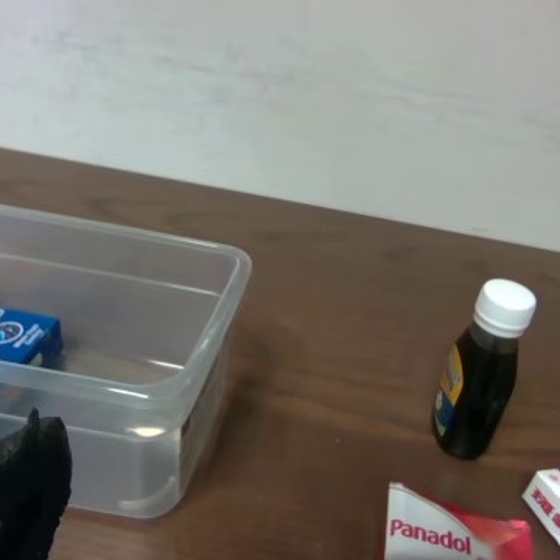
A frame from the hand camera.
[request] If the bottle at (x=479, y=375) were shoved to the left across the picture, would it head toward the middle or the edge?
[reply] the middle
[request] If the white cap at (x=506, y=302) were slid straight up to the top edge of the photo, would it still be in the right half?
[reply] yes
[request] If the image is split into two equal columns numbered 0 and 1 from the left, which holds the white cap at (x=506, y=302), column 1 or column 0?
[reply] column 1
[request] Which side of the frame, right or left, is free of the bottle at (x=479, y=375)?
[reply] left
